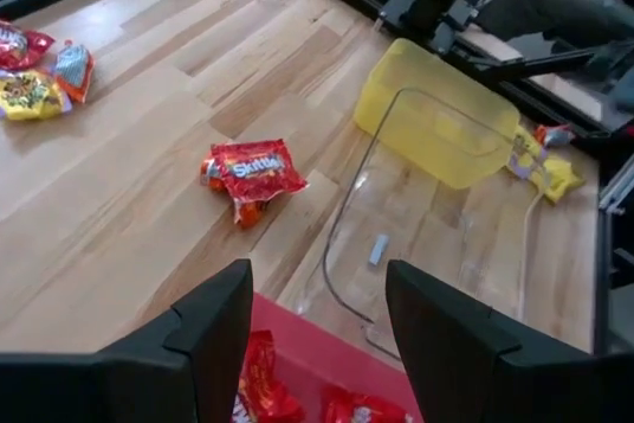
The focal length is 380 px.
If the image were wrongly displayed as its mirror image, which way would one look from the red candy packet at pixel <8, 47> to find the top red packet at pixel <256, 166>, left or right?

left

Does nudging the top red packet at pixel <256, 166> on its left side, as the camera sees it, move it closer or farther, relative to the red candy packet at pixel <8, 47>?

farther

